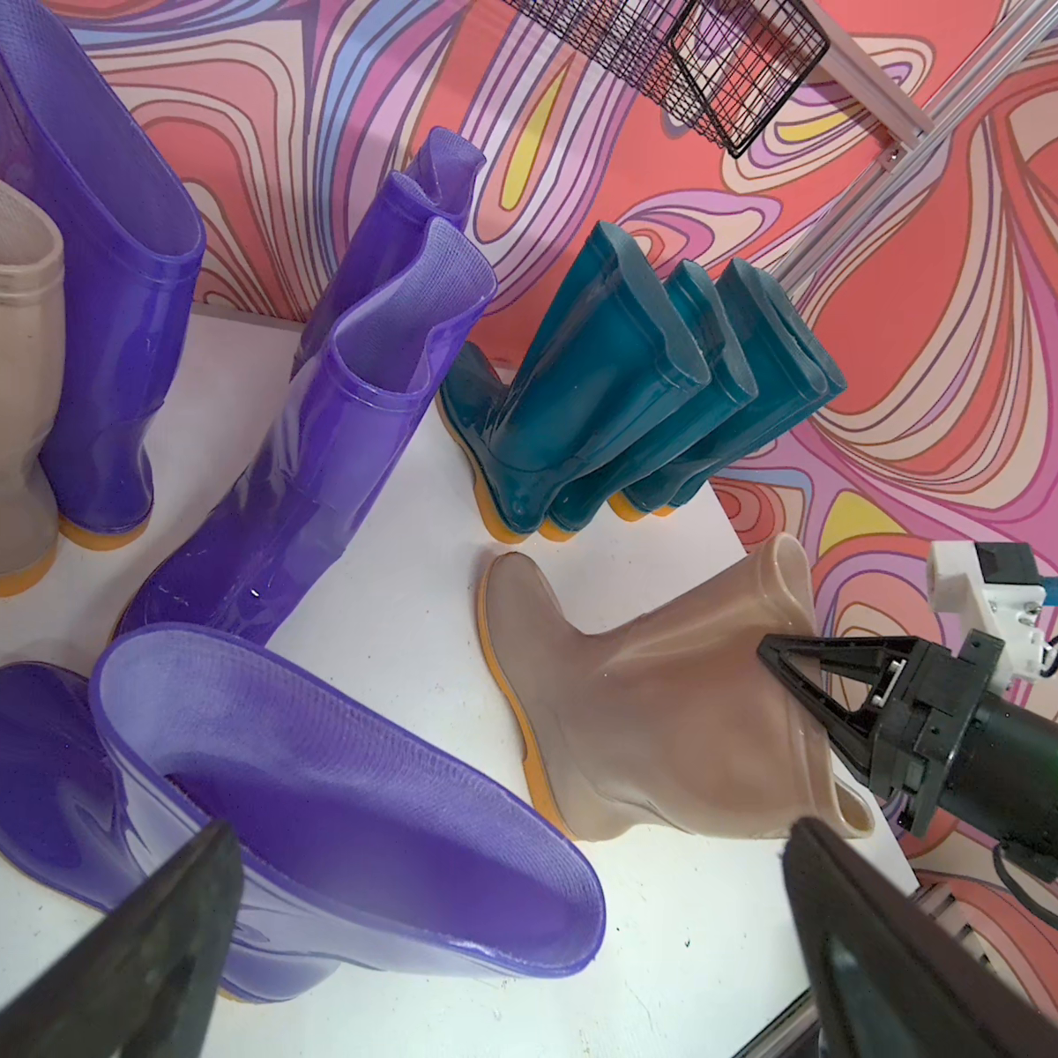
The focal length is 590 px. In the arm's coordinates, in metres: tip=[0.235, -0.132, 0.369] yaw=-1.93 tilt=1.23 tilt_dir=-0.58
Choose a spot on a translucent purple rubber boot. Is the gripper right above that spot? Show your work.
Translucent purple rubber boot: at (264, 743)
Where the gripper would land: (337, 930)
Error right in the picture ≈ -0.021 m
Error up in the picture ≈ 0.059 m
Picture right, in the arm's axes = (cos(yaw), sin(yaw)) = (cos(-1.93), sin(-1.93)) = (-0.352, -0.936)
Picture up, in the arm's axes = (-sin(yaw), cos(yaw)) = (0.936, -0.352)
Move = error right · picture right + error up · picture up = -0.021 · (-0.352, -0.936) + 0.059 · (0.936, -0.352) = (0.063, -0.001) m
Goal = tip + move = (0.235, -0.132) + (0.063, -0.001) = (0.298, -0.133) m
Length of the move = √(0.063² + (-0.001)²) = 0.063 m
Lined up (within 0.02 m)? 0.063 ≥ 0.02, so no
